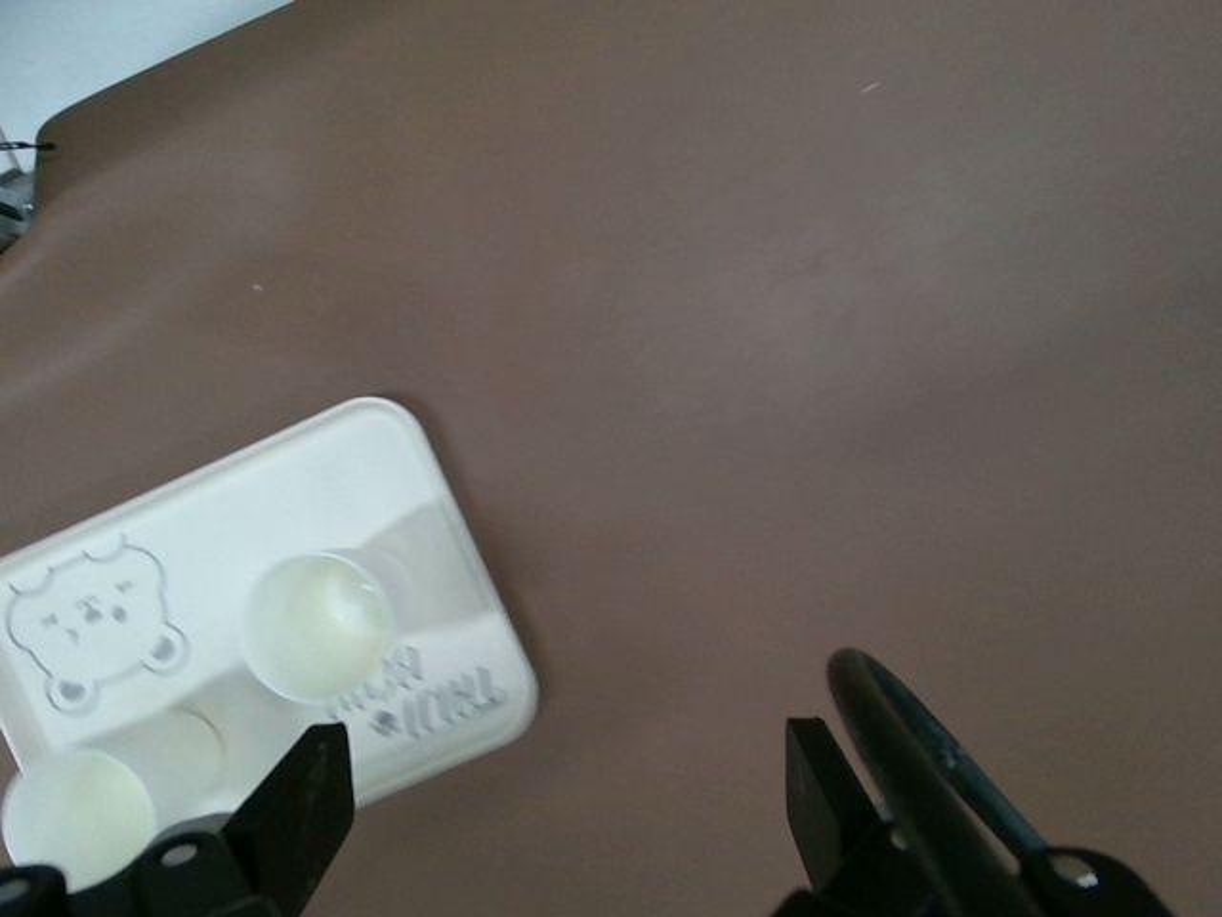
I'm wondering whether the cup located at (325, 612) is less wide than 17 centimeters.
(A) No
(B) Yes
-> (B)
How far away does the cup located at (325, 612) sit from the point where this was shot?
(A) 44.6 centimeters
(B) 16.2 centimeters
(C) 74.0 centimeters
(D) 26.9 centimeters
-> (A)
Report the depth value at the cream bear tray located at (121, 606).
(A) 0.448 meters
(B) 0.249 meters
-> (A)
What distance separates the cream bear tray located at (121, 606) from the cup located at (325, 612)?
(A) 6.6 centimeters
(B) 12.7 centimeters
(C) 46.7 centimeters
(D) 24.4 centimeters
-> (B)
